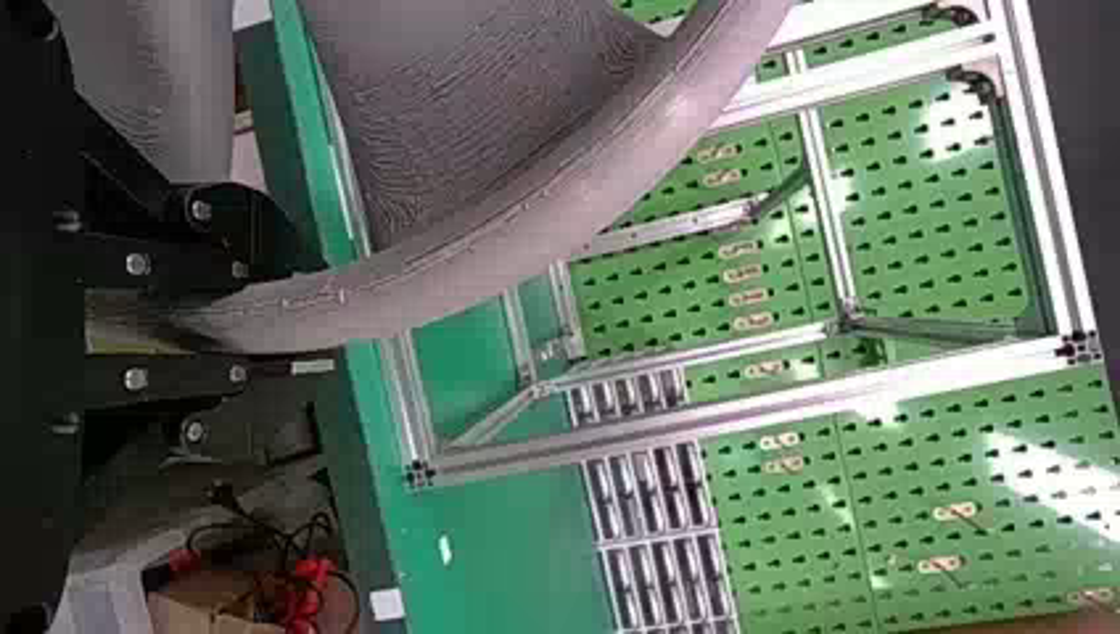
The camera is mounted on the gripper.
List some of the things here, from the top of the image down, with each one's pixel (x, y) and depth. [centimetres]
- aluminum profile frame: [1002, 38], 33.2 cm
- green pegboard: [920, 191], 110.9 cm
- aluminum profile frame: [717, 217], 113.3 cm
- green pegboard: [690, 291], 118.2 cm
- aluminum profile frame: [511, 299], 78.5 cm
- aluminum profile frame: [400, 365], 40.0 cm
- green pegboard: [754, 373], 116.5 cm
- green pegboard: [997, 503], 111.1 cm
- red clip: [183, 561], 83.5 cm

